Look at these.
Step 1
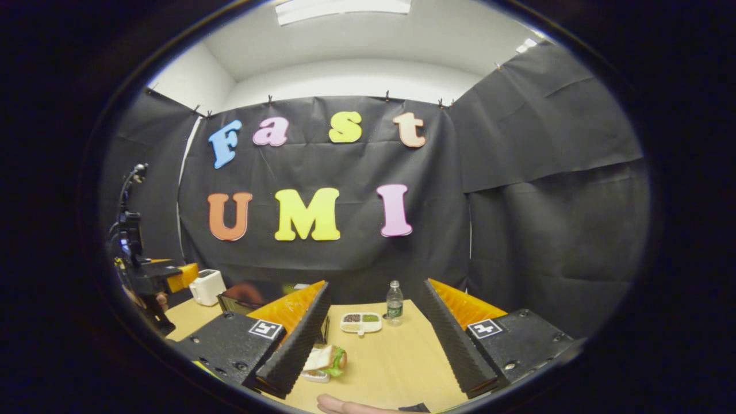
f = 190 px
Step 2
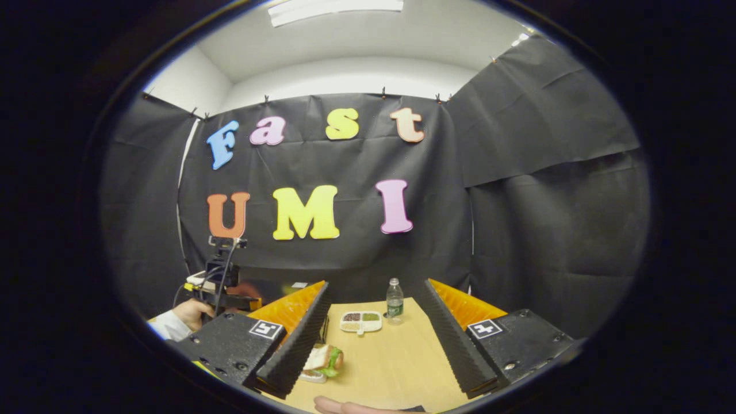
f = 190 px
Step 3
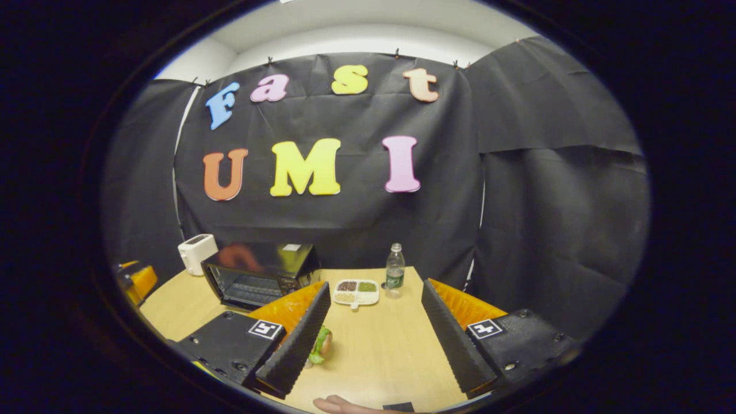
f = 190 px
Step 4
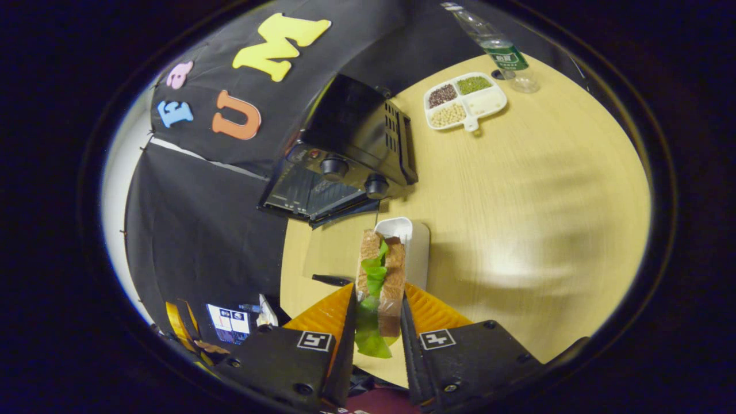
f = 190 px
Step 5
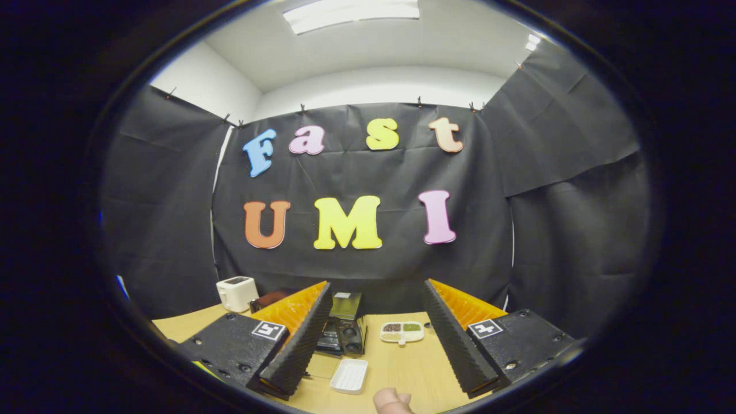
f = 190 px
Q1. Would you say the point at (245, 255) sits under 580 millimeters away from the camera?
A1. no

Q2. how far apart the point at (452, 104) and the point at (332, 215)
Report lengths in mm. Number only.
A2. 1235

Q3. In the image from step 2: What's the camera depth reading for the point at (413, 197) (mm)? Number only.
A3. 959

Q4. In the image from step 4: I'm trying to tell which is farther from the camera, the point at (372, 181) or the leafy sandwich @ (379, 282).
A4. point at (372, 181)

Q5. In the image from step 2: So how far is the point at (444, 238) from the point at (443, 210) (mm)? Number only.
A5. 175

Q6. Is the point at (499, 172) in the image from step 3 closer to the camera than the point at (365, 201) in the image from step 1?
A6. yes

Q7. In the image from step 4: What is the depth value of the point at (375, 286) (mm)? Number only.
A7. 118

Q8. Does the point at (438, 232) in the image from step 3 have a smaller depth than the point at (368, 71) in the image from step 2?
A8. yes

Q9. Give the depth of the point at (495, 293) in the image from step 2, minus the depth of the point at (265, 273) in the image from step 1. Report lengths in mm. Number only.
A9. -152

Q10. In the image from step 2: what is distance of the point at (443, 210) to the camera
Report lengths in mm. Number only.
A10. 958

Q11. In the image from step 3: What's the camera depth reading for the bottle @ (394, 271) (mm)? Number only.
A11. 558

